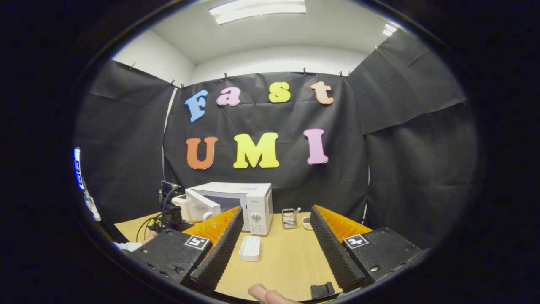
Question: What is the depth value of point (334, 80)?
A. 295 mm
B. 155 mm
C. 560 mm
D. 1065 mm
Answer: D

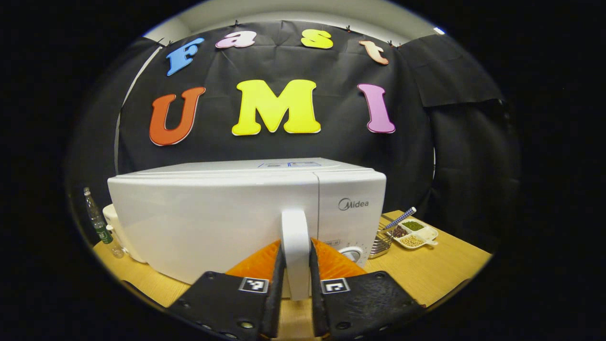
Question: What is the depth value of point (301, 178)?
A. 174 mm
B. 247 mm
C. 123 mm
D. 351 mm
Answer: C

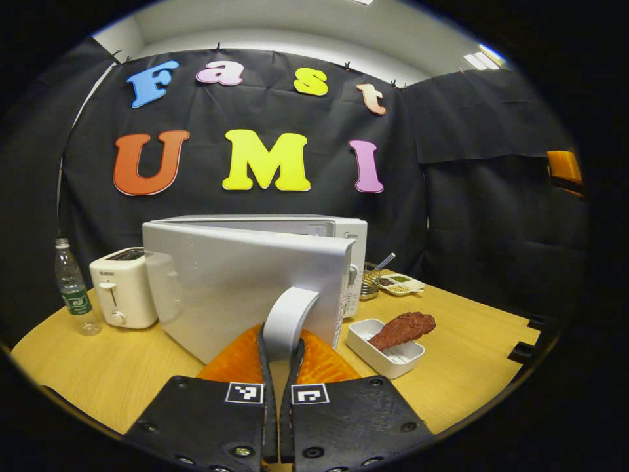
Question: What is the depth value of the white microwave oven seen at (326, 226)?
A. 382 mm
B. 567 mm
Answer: A

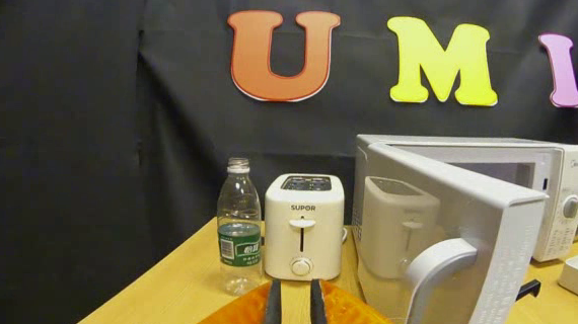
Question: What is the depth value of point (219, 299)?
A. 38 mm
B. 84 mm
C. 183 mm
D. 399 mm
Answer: D

